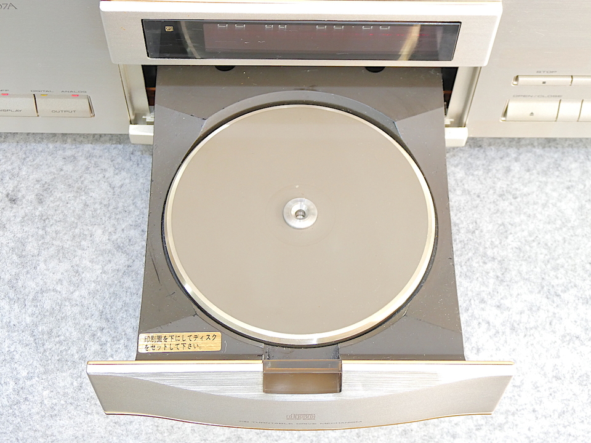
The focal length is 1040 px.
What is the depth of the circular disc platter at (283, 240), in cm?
45.6
